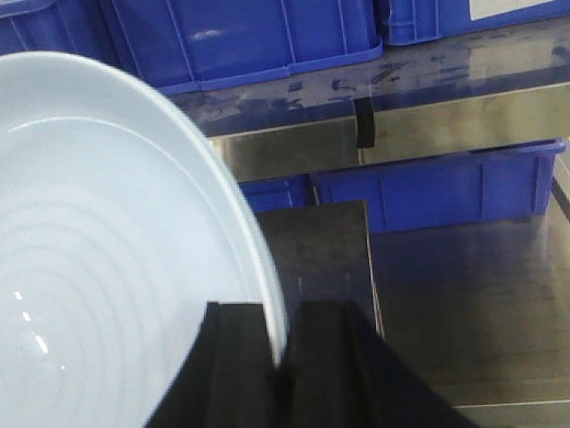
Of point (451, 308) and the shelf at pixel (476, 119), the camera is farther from point (451, 308).
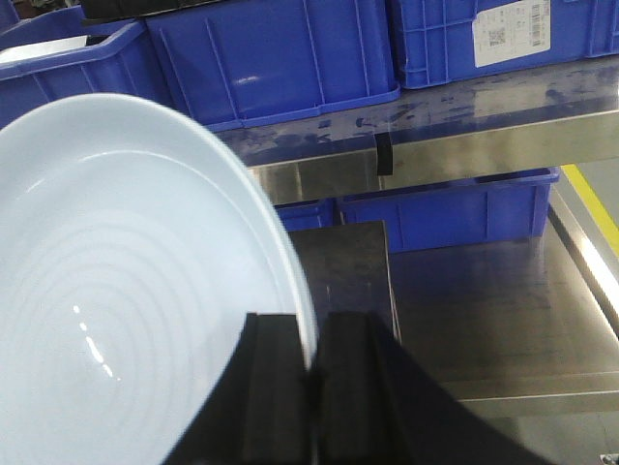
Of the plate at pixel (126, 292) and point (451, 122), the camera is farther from point (451, 122).
